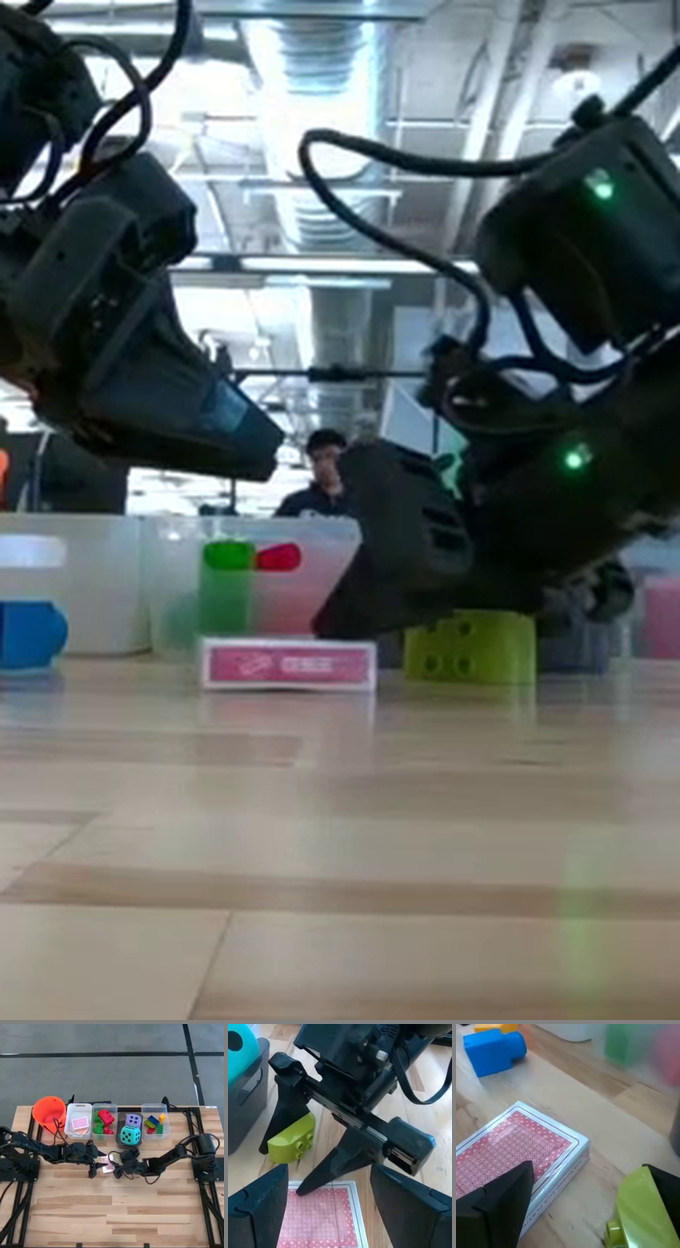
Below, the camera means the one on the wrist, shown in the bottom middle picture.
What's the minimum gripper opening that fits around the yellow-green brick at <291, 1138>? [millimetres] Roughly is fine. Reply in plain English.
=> The yellow-green brick at <291, 1138> is approximately 34 mm in width.
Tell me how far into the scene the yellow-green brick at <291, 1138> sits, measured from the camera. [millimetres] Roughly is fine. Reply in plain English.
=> The yellow-green brick at <291, 1138> is at a depth of 206 mm.
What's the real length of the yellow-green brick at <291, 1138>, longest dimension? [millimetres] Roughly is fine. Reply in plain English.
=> In real life, the yellow-green brick at <291, 1138> is about 60 mm long.
